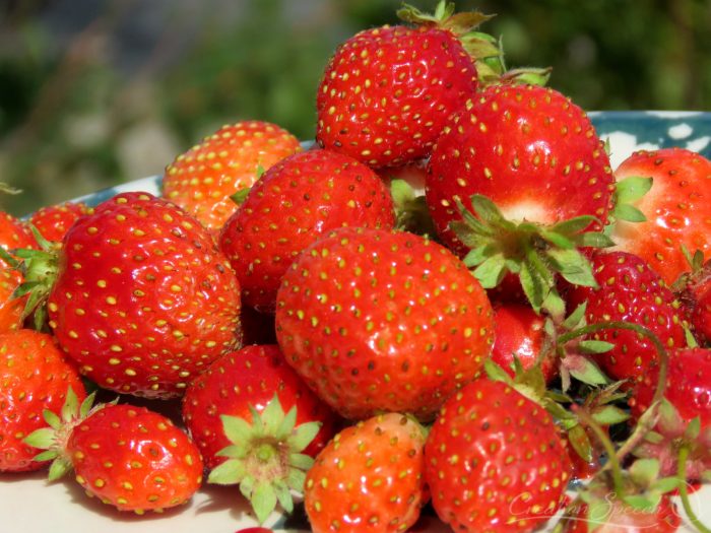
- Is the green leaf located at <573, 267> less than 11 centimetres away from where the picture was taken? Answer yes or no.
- No.
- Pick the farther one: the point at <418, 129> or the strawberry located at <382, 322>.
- The point at <418, 129>.
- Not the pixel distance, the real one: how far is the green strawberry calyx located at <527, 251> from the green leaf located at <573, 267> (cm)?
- Approx. 0.6 centimetres.
